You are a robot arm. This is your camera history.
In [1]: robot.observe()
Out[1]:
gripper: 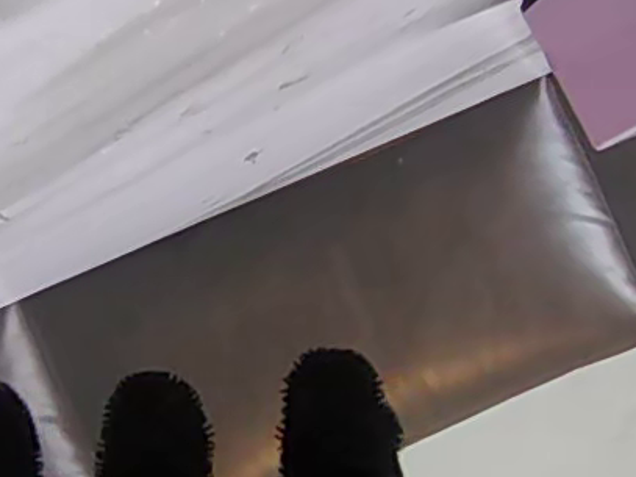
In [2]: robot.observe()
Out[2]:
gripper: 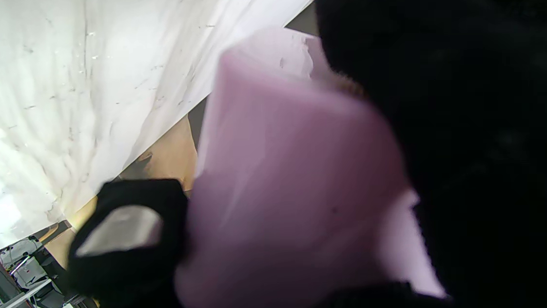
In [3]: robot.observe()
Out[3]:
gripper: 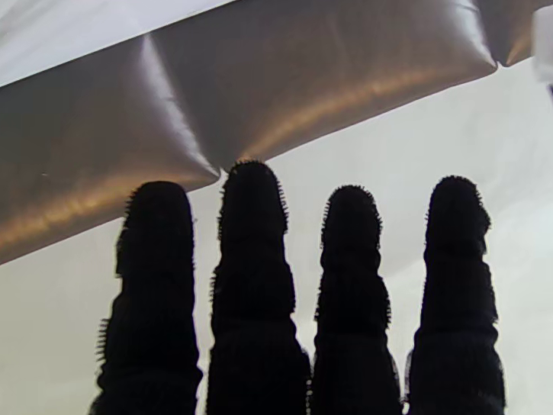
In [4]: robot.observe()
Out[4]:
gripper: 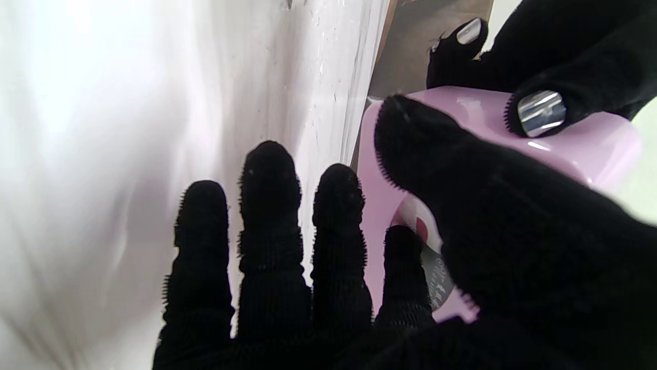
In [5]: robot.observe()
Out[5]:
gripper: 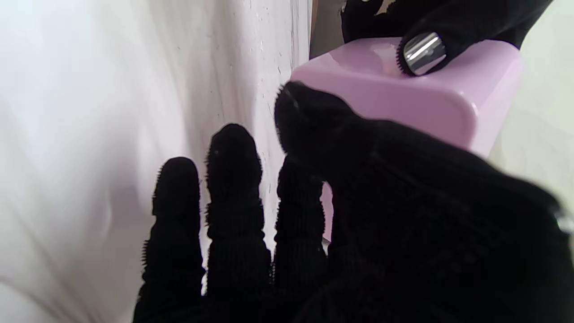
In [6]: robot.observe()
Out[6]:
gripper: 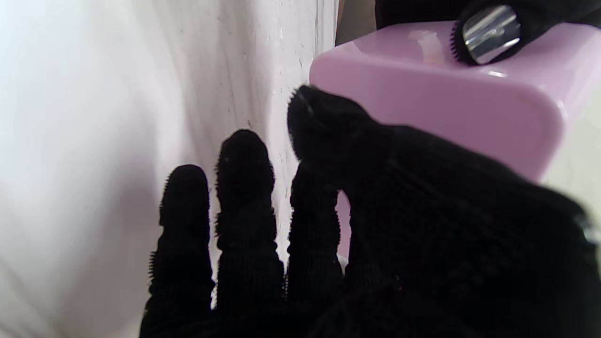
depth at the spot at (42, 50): 8.9 cm
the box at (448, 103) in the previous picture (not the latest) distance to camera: 7.7 cm
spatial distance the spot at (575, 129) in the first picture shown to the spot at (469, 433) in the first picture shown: 22.7 cm
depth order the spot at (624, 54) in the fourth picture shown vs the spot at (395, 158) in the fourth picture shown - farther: the spot at (624, 54) in the fourth picture shown
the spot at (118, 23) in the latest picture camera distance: 11.4 cm
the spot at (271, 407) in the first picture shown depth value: 52.7 cm
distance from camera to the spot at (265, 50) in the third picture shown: 48.8 cm
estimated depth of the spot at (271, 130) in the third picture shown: 49.3 cm
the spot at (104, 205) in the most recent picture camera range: 11.5 cm
